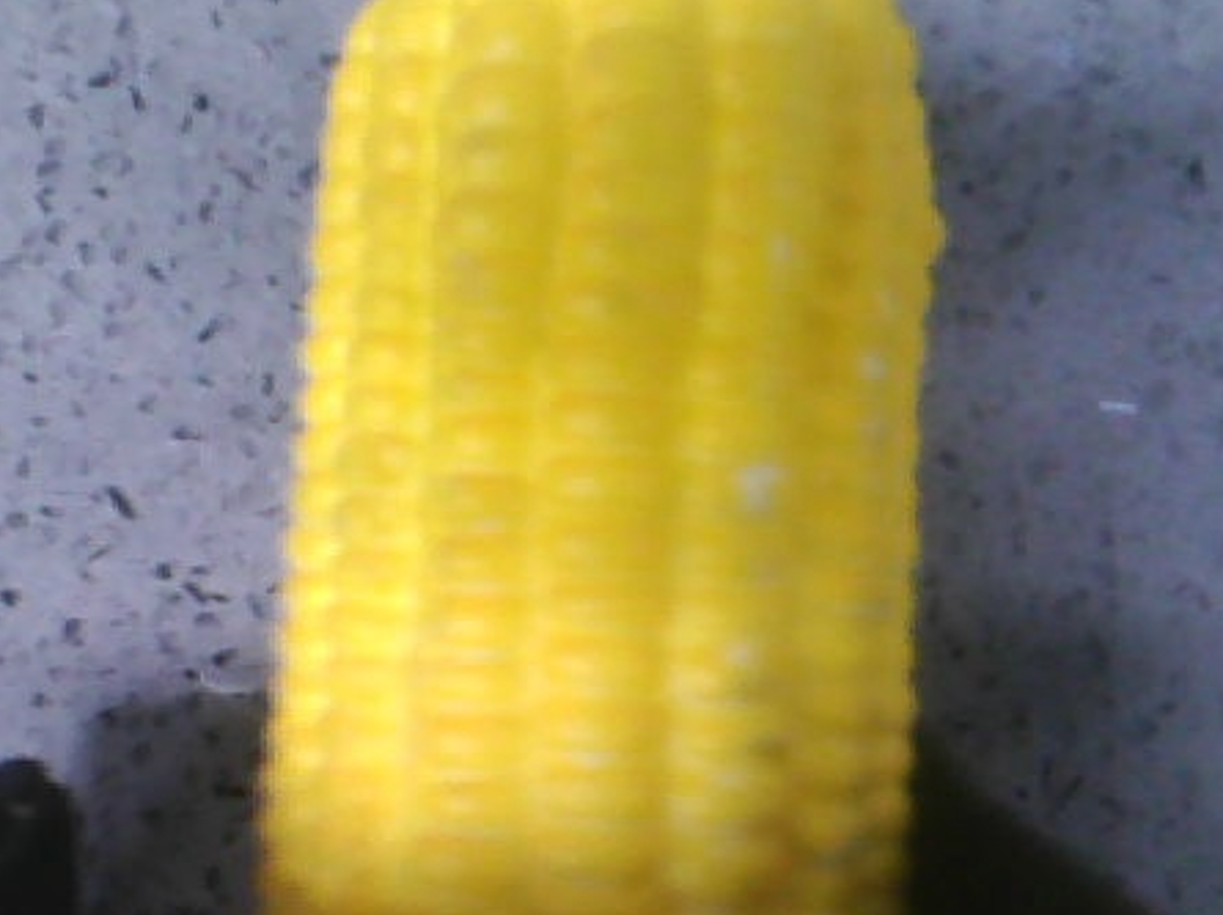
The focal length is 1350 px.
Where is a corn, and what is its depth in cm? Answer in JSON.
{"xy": [606, 567], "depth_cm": 8.9}
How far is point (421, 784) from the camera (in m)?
0.091
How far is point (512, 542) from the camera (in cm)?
9.1
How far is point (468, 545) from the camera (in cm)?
9.1
